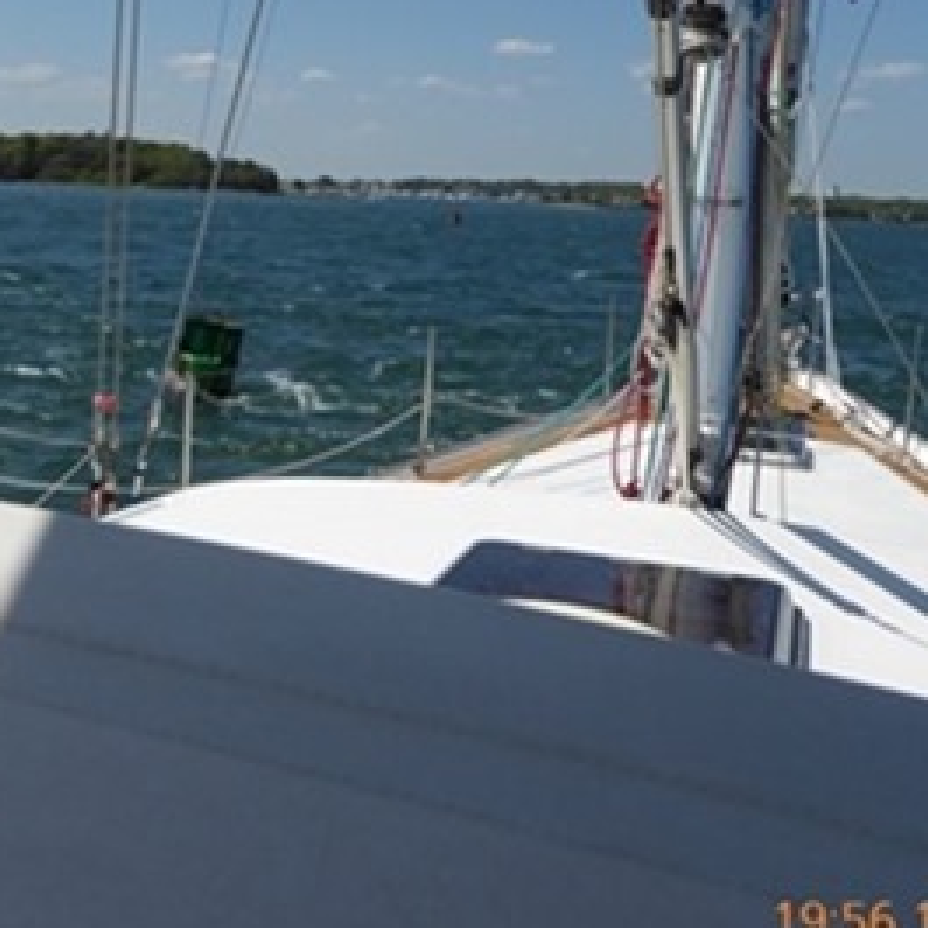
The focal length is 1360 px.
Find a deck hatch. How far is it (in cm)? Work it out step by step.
Pixel: (642, 597)
Edges: (456, 562), (807, 632)
Span in pixels = √((807 − 456)² + (632 − 562)²) = 358 px
True span ≈ 58.0 cm
Depth = focal length × true span ÷ span in pixels = 1360 × 58.0 ÷ 358 = 220.3 cm
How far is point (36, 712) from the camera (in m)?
1.123
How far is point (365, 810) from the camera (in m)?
1.030
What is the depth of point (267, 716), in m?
1.116
